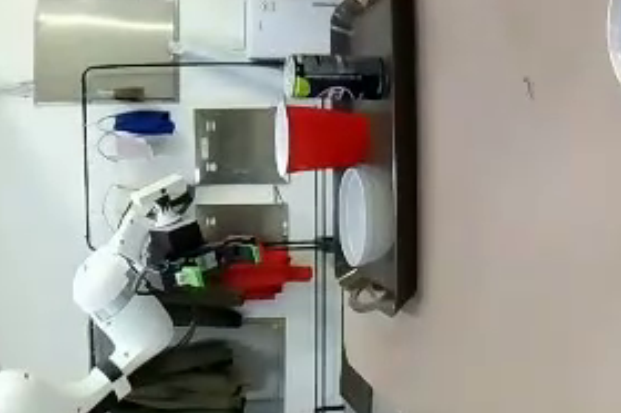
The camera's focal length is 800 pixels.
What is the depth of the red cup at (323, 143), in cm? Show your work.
Real size ≈ 6.9 cm
Edge pixels: (323, 109), (323, 167)
Size in the image = 167 - 109 = 58 px
Distance from the camera = focal length × real size / size in the image = 800 × 6.9 / 58 = 95.2 cm
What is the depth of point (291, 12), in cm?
453.6
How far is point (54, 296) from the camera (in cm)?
473.5
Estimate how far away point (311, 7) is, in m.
4.535
